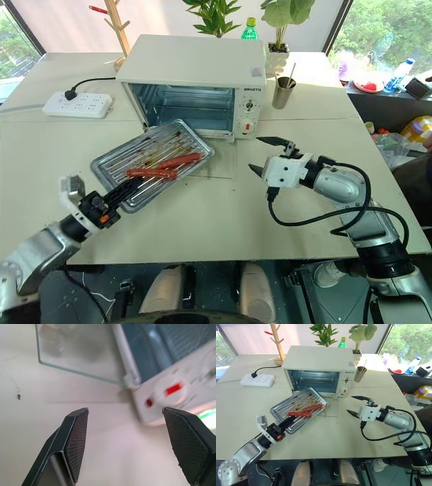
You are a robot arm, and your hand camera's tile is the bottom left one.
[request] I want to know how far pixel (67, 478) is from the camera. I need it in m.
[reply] approx. 0.064 meters
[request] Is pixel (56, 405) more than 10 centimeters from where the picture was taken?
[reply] yep
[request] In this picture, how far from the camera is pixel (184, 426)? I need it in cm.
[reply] approx. 7.3 centimeters
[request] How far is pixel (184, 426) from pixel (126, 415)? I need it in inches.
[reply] approx. 6.5 inches
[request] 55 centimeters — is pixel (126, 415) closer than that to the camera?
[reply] yep
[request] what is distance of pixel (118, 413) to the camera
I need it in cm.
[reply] approx. 22.6 centimeters
